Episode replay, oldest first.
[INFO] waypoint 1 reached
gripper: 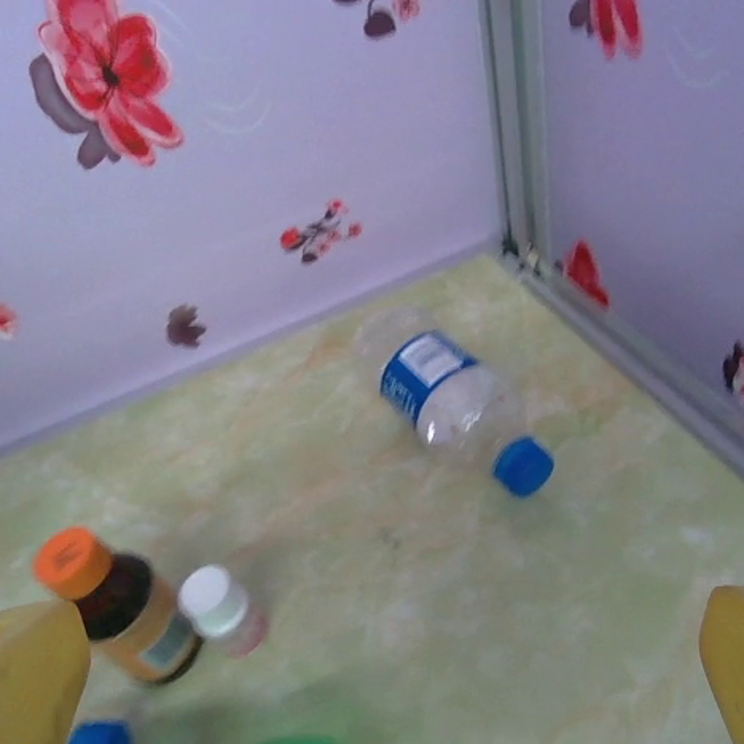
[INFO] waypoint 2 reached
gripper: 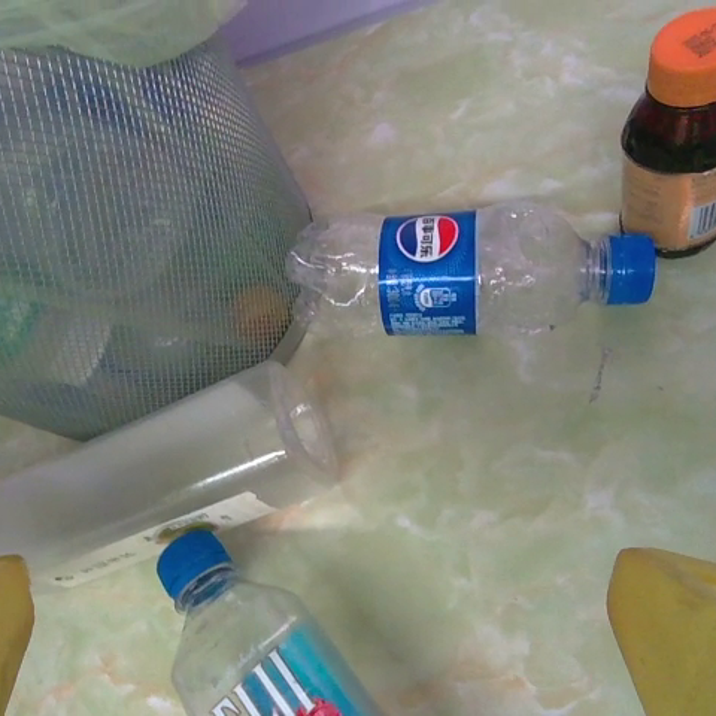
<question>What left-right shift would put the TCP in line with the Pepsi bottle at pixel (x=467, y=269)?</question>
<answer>Right 65 mm.</answer>
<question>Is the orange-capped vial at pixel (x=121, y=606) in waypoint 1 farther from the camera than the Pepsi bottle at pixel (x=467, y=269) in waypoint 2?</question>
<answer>Yes.</answer>
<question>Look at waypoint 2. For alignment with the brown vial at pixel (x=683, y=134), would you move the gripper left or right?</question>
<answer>Right.</answer>
